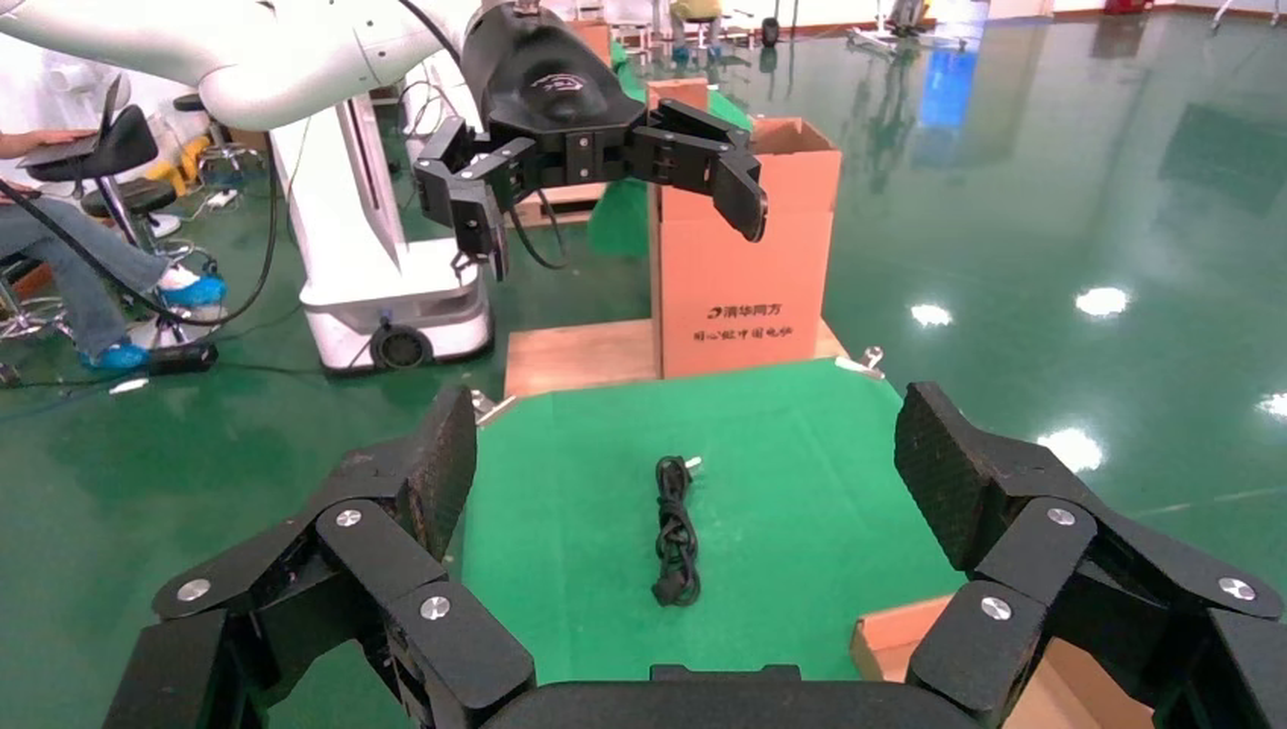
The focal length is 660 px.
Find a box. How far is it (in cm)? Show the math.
Pixel: (735, 287)
Endpoints: (652, 250), (829, 243)
Size in pixels = sqrt((829 - 652)^2 + (250 - 243)^2) = 177 px
True size ≈ 42.4 cm
Distance from the camera = focal length * true size / size in pixels = 660 * 42.4 / 177 = 158.1 cm
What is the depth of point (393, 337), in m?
2.17
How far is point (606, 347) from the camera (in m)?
2.28
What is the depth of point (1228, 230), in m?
2.81
